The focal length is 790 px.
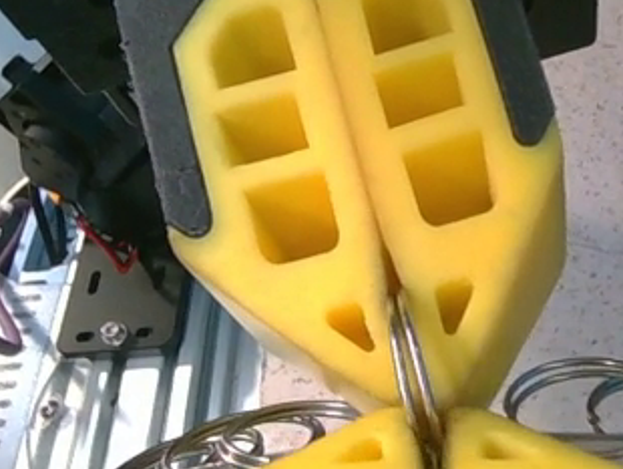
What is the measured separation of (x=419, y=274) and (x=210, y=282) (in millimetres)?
27

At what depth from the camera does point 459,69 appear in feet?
0.323

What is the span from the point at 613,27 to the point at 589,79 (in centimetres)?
5.5

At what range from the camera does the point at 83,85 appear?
0.489 ft

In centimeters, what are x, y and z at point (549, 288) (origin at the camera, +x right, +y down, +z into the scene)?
(3.2, 0.7, 10.4)

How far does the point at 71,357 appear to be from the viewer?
476 mm

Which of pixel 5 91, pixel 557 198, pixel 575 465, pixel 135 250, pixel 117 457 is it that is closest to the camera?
pixel 575 465

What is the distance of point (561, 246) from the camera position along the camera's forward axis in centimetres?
10.3

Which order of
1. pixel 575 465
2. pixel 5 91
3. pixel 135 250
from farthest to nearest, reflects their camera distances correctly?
pixel 135 250 → pixel 5 91 → pixel 575 465

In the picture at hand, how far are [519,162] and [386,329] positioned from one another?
0.026m

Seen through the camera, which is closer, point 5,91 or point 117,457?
point 5,91

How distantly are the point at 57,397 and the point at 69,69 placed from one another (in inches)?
13.90

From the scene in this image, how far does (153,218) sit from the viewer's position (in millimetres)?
480

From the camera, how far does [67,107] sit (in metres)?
0.399

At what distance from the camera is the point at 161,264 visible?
1.604 ft

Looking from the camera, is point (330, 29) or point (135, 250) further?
point (135, 250)

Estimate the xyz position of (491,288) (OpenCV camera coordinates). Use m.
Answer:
(0.022, 0.007, 0.094)

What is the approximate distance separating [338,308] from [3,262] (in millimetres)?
473

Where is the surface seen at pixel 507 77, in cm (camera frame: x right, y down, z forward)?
(2.5, -2.0, 9.7)

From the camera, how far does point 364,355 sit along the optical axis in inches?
3.79

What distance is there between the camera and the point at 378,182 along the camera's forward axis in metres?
0.098

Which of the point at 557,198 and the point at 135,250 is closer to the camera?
the point at 557,198

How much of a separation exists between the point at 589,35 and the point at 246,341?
33.7 centimetres
